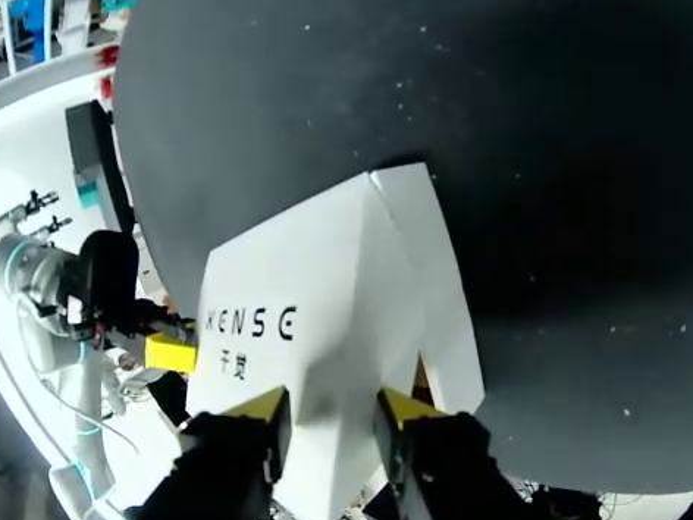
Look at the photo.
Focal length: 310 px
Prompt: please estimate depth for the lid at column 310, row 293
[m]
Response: 0.14 m

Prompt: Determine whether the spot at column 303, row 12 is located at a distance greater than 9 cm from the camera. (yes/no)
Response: Yes

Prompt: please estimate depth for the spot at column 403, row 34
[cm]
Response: 11 cm

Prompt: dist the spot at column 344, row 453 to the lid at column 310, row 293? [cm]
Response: 7 cm

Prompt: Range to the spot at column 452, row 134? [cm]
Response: 12 cm

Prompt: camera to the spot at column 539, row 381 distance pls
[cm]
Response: 14 cm

